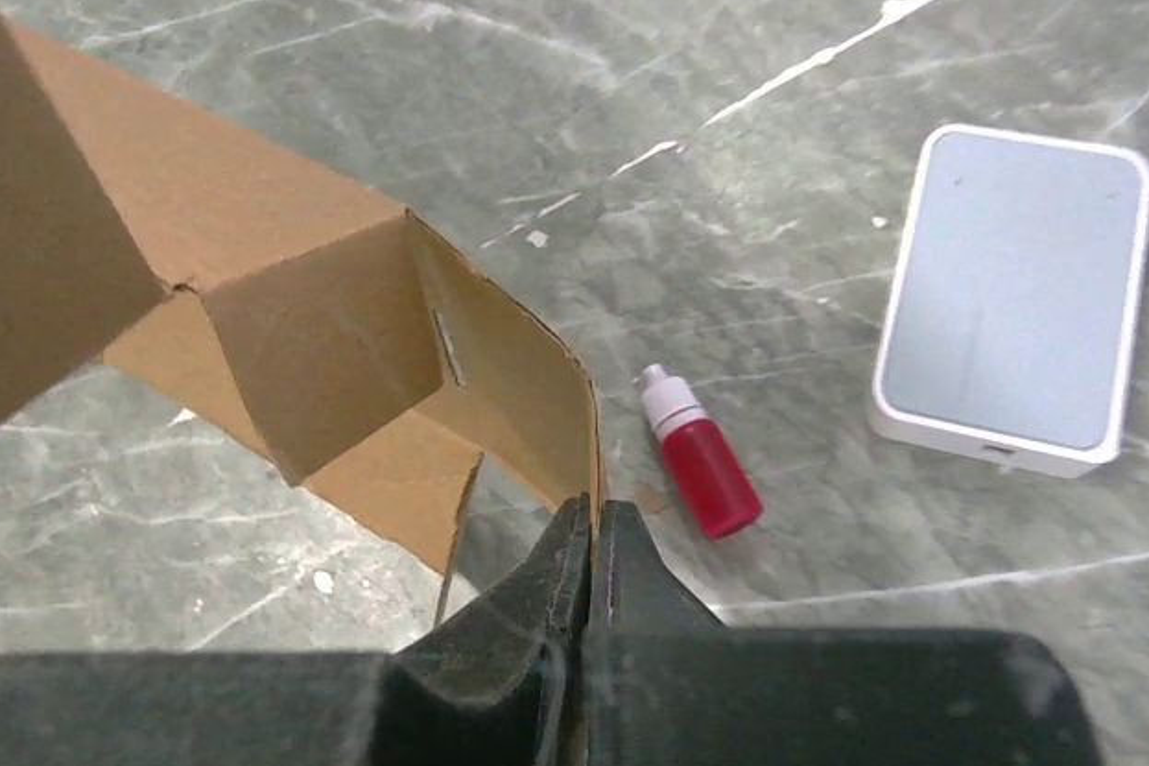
**Question:** Because of the white case at (1007, 333), which side of the frame is the risky lane, right or left?
**Answer:** right

**Question:** Does moving the white case at (1007, 333) to the image centre require increasing its x-coordinate?
**Answer:** no

**Question:** If the camera can't move and both are equally far away, which of the small red dropper bottle at (720, 497) or the white case at (1007, 333) would need a more telephoto setting to fill the picture?
**Answer:** the small red dropper bottle

**Question:** For the sentence 'the white case at (1007, 333) is ___ than the small red dropper bottle at (720, 497)', which word would give a wrong statement, bigger or smaller?
**Answer:** smaller

